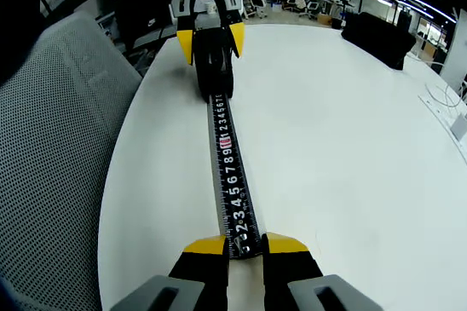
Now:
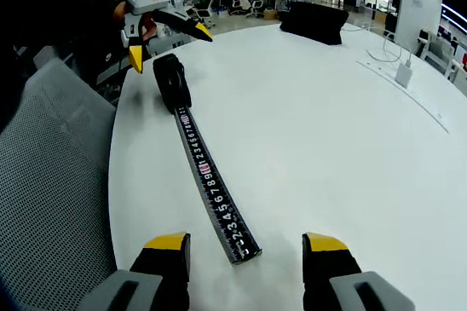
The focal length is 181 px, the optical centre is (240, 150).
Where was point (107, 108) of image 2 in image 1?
[132, 76]
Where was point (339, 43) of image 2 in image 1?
[401, 68]
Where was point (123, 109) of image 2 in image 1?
[150, 80]
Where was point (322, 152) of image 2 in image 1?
[377, 204]
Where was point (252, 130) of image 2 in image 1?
[303, 153]
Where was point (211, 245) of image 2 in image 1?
hidden
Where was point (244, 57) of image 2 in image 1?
[301, 54]
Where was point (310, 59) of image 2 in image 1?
[373, 78]
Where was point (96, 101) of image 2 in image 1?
[121, 66]
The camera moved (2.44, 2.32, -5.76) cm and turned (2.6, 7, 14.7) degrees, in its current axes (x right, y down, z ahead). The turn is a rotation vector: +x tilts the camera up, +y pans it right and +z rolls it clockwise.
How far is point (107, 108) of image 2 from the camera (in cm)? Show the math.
Same point in image 1: (132, 76)
Lens distortion: too large to triangulate
Depth by eye ≈ 31.3 cm
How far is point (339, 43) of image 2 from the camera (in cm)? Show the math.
Same point in image 1: (401, 68)
Lens distortion: too large to triangulate
Depth by eye ≈ 43.9 cm
